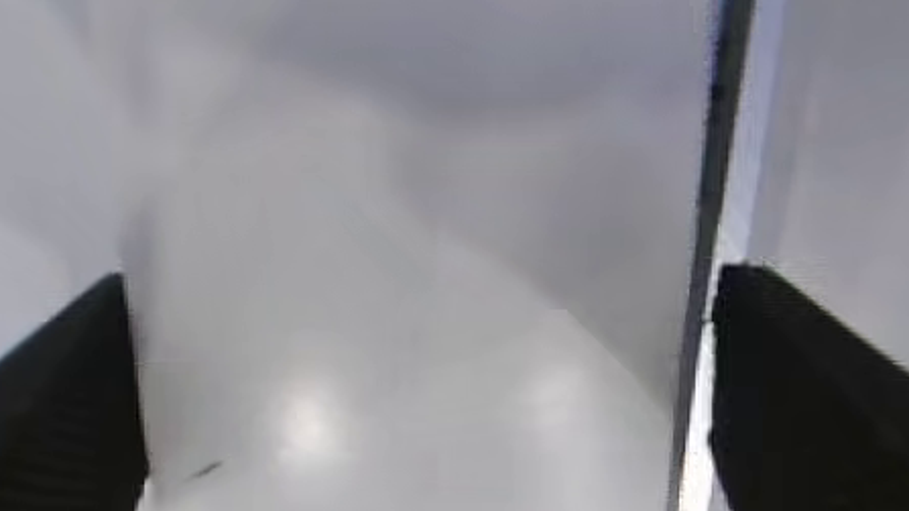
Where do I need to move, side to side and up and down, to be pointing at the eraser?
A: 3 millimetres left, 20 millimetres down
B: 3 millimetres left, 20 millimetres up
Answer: B: 3 millimetres left, 20 millimetres up
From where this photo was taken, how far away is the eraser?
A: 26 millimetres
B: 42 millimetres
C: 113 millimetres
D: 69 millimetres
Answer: C: 113 millimetres
